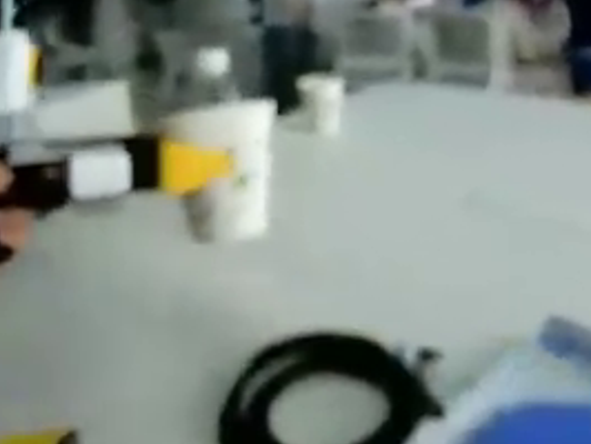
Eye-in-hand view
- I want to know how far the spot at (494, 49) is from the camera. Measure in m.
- 2.19 meters
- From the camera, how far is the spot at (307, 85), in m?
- 0.75 meters
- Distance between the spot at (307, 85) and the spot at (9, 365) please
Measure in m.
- 0.60 meters
